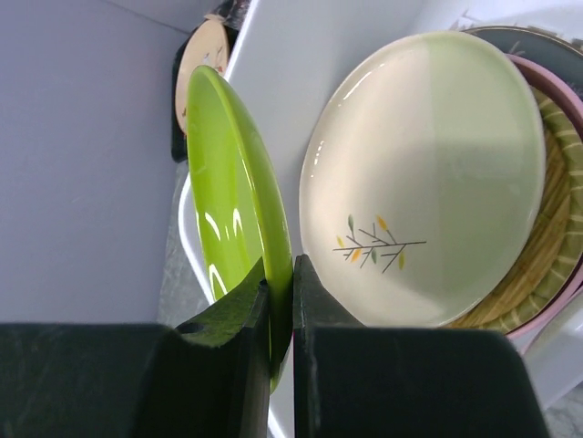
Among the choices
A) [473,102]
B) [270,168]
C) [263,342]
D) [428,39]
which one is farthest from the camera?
[428,39]

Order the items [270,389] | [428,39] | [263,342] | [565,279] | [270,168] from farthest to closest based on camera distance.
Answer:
[428,39], [565,279], [270,168], [270,389], [263,342]

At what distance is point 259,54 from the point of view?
276mm

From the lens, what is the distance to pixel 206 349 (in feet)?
0.14

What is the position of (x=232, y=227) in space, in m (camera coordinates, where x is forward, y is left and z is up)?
(0.219, 0.040, -0.006)

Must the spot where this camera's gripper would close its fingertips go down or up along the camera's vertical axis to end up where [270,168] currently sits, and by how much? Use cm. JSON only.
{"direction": "up", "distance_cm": 3.4}

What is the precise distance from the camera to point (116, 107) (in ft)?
2.30

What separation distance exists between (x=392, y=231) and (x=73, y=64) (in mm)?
682

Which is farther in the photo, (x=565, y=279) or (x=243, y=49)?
(x=243, y=49)

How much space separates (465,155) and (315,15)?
0.16 meters

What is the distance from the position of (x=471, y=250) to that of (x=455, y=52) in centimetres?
12.3

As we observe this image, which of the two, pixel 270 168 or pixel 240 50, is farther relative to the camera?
pixel 240 50

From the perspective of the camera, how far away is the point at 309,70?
300 millimetres

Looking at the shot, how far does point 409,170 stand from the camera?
0.811 ft

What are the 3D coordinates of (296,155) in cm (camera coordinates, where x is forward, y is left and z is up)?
(34.8, 0.2, 6.0)

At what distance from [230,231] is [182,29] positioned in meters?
0.70

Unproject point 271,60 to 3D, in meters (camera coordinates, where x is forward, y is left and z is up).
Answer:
(0.283, 0.021, 0.124)

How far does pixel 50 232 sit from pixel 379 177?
662 millimetres

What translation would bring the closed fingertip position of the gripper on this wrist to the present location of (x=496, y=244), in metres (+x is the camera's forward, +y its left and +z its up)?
(0.042, -0.112, 0.004)

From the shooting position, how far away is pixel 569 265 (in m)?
0.17

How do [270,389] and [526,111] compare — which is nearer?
[270,389]

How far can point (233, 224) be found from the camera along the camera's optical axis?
0.22m

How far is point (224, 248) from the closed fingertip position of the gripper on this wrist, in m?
0.09

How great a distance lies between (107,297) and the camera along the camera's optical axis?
2.453 feet

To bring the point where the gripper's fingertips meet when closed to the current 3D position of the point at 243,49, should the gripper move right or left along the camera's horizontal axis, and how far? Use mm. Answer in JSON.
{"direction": "left", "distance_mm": 36}

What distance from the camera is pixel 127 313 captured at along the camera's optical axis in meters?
0.78
